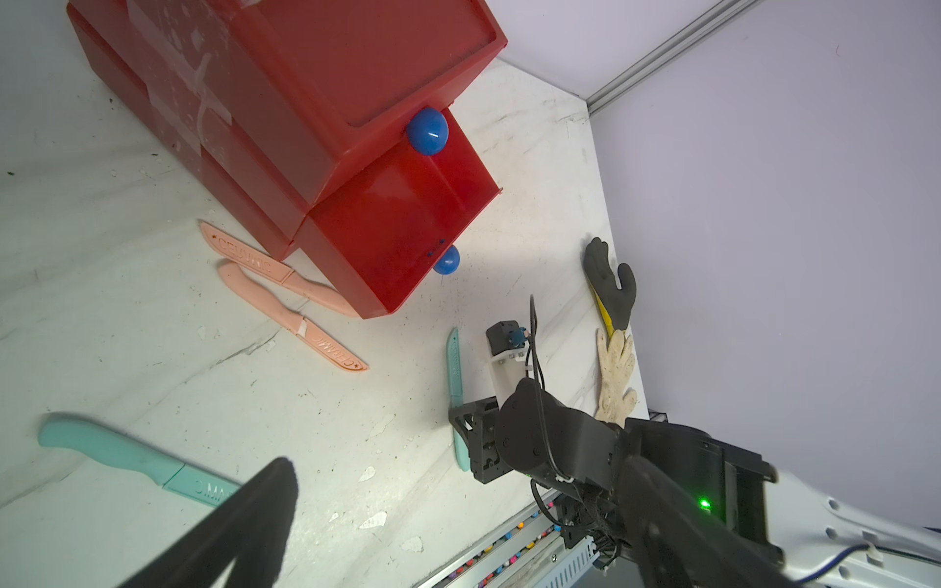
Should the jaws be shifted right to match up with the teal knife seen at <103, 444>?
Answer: no
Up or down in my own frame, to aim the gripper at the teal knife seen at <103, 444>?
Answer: Down.
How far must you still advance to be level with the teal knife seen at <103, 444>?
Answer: Roughly 10.9cm.
